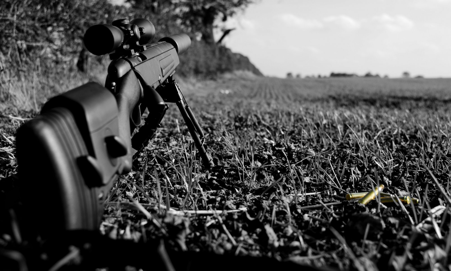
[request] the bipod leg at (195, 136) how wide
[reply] 0.5 in
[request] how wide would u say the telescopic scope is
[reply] 1.8 in
